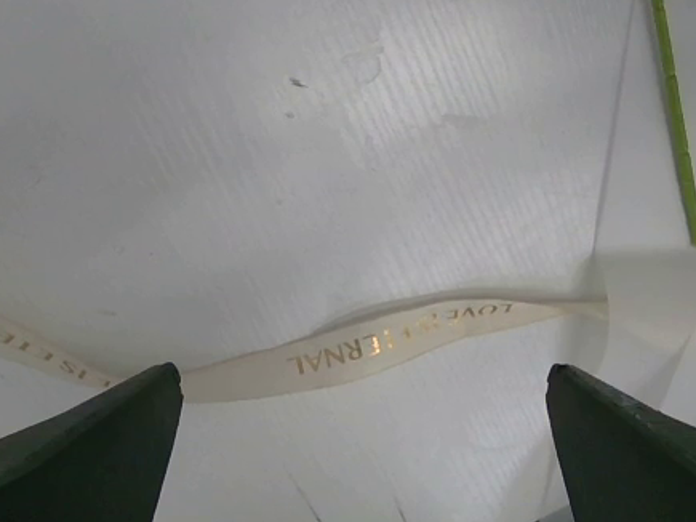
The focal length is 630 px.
The distance between the camera and the spot at pixel (680, 253) comes out to 31.5cm.
Ranking the spot at pixel (56, 434) and the spot at pixel (684, 92) by depth, the farther comes out as the spot at pixel (684, 92).
The spot at pixel (124, 224) sits 26.9cm from the camera.
From the viewpoint of this photo, the spot at pixel (93, 80) is 25.3cm away.
The camera sees the spot at pixel (210, 44) at a depth of 25.7cm.
